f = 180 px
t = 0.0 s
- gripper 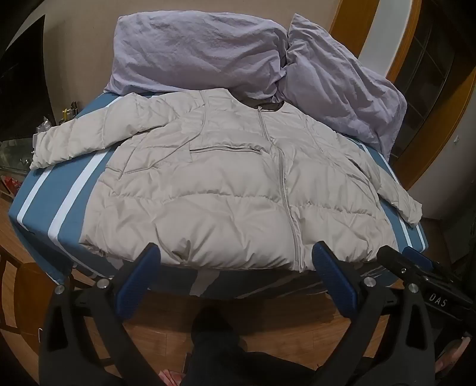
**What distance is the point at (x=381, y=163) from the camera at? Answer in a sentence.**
In this image, the depth of the point at (x=381, y=163) is roughly 55.4 centimeters.

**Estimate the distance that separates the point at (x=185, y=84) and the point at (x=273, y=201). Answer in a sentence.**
Measured point to point, the point at (x=185, y=84) and the point at (x=273, y=201) are 47.3 centimeters apart.

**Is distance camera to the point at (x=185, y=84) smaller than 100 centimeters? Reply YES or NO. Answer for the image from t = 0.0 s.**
YES.

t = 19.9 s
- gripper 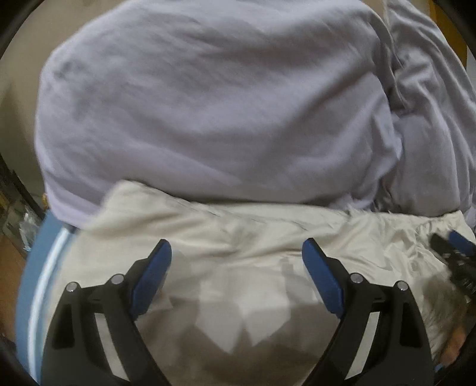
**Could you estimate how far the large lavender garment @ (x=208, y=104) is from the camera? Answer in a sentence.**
The large lavender garment @ (x=208, y=104) sits 11.3 centimeters from the camera.

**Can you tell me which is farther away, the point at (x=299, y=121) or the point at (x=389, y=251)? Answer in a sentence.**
Of the pair the point at (x=299, y=121) and the point at (x=389, y=251), the one farther out is the point at (x=389, y=251).

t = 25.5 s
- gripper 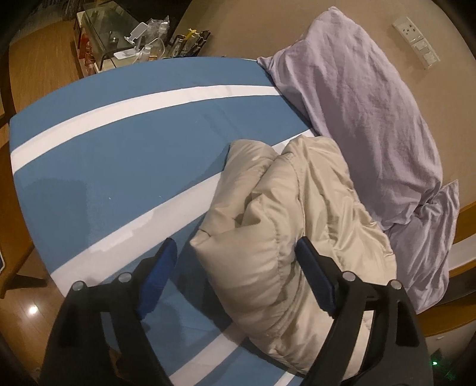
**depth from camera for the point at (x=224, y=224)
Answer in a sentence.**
The z-distance from the camera to the point at (x=224, y=224) is 11.3 centimeters.

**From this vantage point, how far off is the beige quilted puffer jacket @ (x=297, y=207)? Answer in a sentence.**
The picture puts the beige quilted puffer jacket @ (x=297, y=207) at a depth of 12.1 centimeters.

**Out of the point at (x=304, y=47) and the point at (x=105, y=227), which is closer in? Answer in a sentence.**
Looking at the point at (x=304, y=47) and the point at (x=105, y=227), what sits nearer the lens is the point at (x=105, y=227).

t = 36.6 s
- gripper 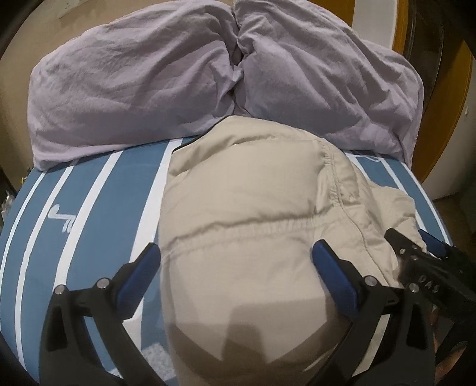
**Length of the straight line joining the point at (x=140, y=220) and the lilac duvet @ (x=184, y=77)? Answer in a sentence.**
Between the point at (x=140, y=220) and the lilac duvet @ (x=184, y=77), the distance is 25.4 centimeters.

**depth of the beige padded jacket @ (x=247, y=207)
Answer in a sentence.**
The z-distance from the camera to the beige padded jacket @ (x=247, y=207) is 11.0 centimeters.

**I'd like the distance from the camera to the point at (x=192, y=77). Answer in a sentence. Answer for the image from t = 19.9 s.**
Relative to the camera, the point at (x=192, y=77) sits at a depth of 10.5 centimeters.

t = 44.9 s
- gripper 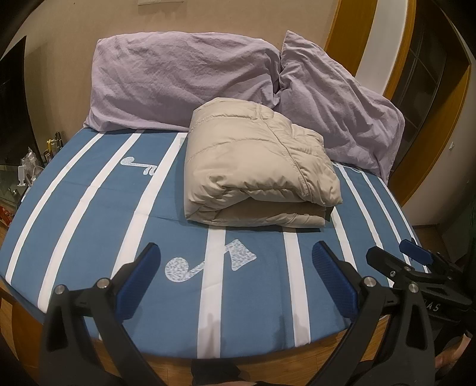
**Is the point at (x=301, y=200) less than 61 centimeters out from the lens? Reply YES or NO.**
YES.

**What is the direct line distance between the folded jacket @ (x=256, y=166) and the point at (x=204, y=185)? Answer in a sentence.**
The distance of the folded jacket @ (x=256, y=166) from the point at (x=204, y=185) is about 7.5 centimeters.

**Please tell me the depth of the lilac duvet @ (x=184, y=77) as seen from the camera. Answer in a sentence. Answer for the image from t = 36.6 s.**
The distance between the lens and the lilac duvet @ (x=184, y=77) is 27.2 centimeters.

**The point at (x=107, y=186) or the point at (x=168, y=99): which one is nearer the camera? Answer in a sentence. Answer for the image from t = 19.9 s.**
Depth-wise, of the point at (x=107, y=186) and the point at (x=168, y=99), the nearer is the point at (x=168, y=99).

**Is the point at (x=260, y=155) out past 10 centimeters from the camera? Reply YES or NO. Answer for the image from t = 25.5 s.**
YES.

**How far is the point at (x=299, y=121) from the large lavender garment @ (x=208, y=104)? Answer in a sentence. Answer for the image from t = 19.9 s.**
The 3D distance between the point at (x=299, y=121) and the large lavender garment @ (x=208, y=104) comes to 6.9 centimeters.

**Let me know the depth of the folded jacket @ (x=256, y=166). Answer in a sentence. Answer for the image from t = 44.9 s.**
The camera depth at the folded jacket @ (x=256, y=166) is 24.7 centimeters.

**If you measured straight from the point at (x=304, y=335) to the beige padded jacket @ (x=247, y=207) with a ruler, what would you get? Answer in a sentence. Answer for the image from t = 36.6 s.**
The distance of the point at (x=304, y=335) from the beige padded jacket @ (x=247, y=207) is about 8.3 centimeters.

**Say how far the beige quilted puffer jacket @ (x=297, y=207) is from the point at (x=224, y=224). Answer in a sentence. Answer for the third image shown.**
In the real scene, the beige quilted puffer jacket @ (x=297, y=207) and the point at (x=224, y=224) are separated by 5.1 centimeters, point to point.

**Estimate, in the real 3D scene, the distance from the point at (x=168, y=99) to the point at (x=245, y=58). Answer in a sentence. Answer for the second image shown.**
As the crow flies, the point at (x=168, y=99) to the point at (x=245, y=58) is 6.1 centimeters.

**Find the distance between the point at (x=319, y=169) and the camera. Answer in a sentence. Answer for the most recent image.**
The point at (x=319, y=169) sits 30.0 centimeters from the camera.

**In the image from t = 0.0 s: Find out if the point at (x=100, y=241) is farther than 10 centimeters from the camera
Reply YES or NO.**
YES.

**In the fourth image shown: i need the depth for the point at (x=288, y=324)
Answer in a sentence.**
The z-distance from the camera to the point at (x=288, y=324) is 7.7 centimeters.

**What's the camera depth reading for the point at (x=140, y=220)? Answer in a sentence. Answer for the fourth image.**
The distance from the camera to the point at (x=140, y=220) is 22.0 centimeters.

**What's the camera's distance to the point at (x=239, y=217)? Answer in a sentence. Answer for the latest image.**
The camera depth at the point at (x=239, y=217) is 28.3 centimeters.

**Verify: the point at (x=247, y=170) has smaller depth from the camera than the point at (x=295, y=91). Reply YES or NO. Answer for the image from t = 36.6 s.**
YES.

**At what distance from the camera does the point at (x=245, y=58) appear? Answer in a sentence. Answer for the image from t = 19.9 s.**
The picture puts the point at (x=245, y=58) at a depth of 9.9 centimeters.

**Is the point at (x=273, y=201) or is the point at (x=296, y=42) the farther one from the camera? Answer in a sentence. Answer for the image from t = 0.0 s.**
Out of the point at (x=273, y=201) and the point at (x=296, y=42), the one further from the camera is the point at (x=296, y=42).

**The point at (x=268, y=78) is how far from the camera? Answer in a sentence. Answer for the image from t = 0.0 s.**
Along the camera's viewing axis, the point at (x=268, y=78) is 50.9 centimeters out.

